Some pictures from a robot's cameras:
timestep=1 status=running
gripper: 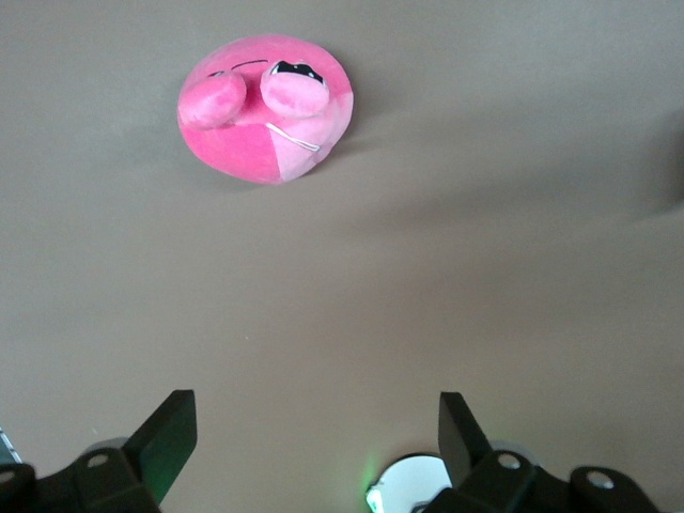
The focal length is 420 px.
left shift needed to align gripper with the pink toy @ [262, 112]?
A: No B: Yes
B: Yes

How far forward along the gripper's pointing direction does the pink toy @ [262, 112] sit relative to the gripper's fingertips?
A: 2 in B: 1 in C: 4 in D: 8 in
D: 8 in

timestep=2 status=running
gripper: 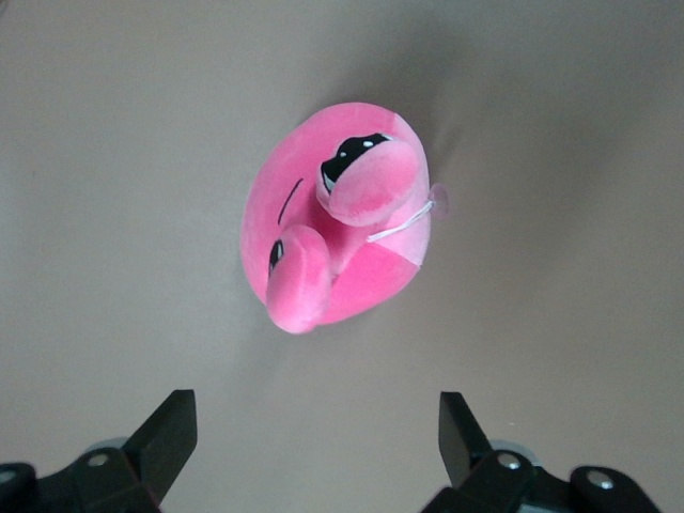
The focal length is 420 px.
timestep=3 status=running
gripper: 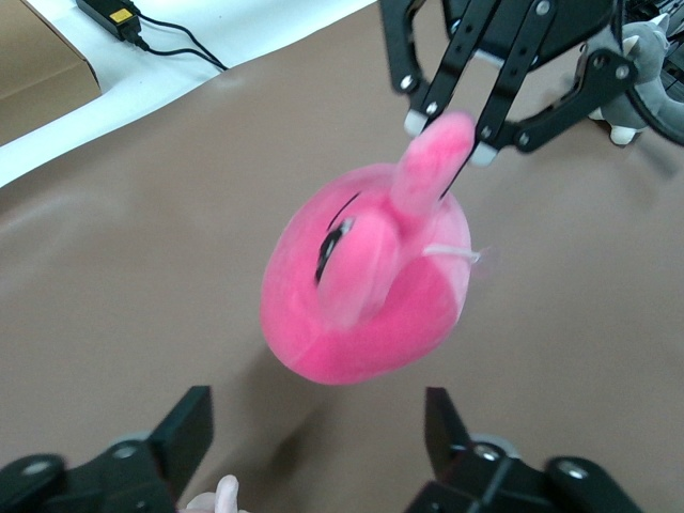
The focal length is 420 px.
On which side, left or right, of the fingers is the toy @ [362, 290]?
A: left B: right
B: right

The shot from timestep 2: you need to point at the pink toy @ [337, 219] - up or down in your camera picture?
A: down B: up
B: up

